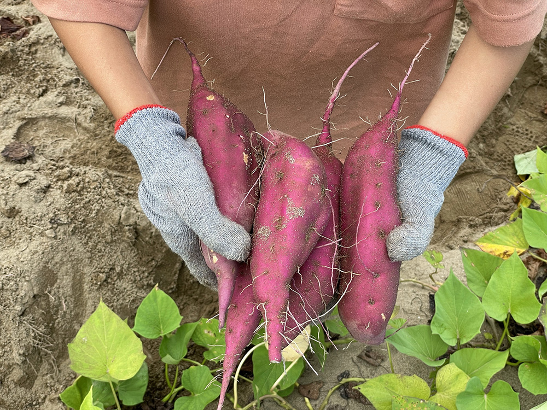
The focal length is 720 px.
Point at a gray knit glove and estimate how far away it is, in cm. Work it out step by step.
Location: (179, 191)
Edge pixels: (137, 109), (215, 287)
Span in pixels = √((215 - 137)² + (287 - 109)²) = 194 px
Real span ≈ 20.0 cm
Distance = focal length × real span / span in pixels = 720 × 20.0 / 194 = 74.2 cm
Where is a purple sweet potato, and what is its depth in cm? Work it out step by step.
Location: (371, 228)
Edge pixels: (362, 341), (428, 40)
Span in pixels = √((428 - 362)² + (341 - 40)²) = 308 px
Real span ≈ 32.9 cm
Distance = focal length × real span / span in pixels = 720 × 32.9 / 308 = 76.9 cm
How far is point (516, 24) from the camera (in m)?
0.76
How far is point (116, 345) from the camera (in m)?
0.80
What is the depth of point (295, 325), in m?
0.77
